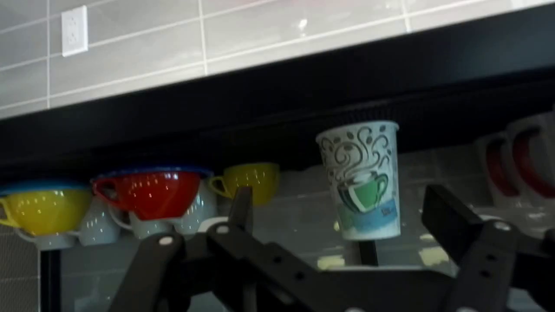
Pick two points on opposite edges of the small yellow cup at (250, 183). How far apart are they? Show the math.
Actual size ≈ 11.3 cm
Edge pixels: (208, 183), (278, 183)
Apparent size = 278 - 208 = 70 px
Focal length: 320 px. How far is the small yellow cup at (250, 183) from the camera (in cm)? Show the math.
Depth = focal length · actual size / apparent size = 320 · 11.3 / 70 = 51.7 cm
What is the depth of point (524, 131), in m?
0.358
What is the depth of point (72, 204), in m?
0.395
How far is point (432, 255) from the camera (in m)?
0.519
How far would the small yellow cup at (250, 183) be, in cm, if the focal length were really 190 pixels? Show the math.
Depth = focal length · actual size / apparent size = 190 · 11.3 / 70 = 30.7 cm
